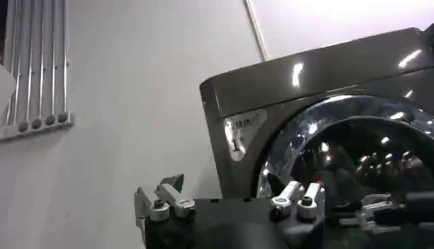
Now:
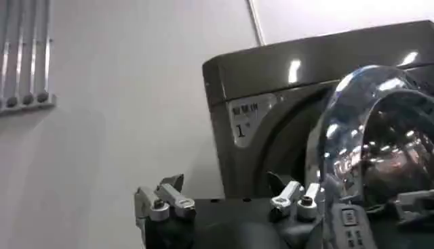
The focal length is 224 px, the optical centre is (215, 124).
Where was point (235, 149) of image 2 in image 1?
[232, 163]
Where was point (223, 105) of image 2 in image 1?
[219, 123]
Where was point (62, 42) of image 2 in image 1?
[78, 65]
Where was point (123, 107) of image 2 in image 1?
[134, 122]
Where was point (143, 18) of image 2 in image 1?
[150, 37]
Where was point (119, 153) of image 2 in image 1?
[132, 166]
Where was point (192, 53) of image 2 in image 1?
[197, 67]
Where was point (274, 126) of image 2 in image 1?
[267, 139]
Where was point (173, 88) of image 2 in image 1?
[180, 102]
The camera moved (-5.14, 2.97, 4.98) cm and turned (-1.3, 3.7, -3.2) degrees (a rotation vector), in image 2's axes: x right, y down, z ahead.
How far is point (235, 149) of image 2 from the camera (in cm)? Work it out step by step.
In image 1: (232, 163)
Lens distortion: small
Corrected for the turn = (232, 163) rotated by (1.3, -3.7, 3.2) degrees = (215, 158)
Disparity in x = 215 - 235 = -20 px
Pixels from centre = 215 - 215 = 0 px
Depth = (focal length * move right - pixels from centre * move ahead) / disparity = (224 * (-5.14) - 0 * 4.98) / (-20) = (-1151.36 - 0) / (-20) = -1151.36 / (-20) = 57.6 cm
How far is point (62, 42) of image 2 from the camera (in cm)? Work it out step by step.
In image 1: (78, 65)
Lens distortion: small
Corrected for the turn = (78, 65) rotated by (1.3, -3.7, 3.2) degrees = (60, 48)
Disparity in y = 48 - 42 = 6 px, too small to triangulate
Estimated depth ~ 159.0 cm
